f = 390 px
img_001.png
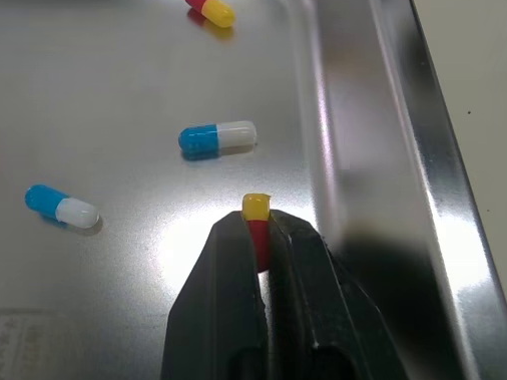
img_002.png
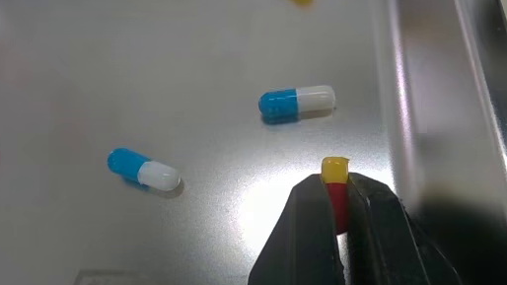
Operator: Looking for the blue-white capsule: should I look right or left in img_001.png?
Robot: left
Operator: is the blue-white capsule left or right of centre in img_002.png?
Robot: left
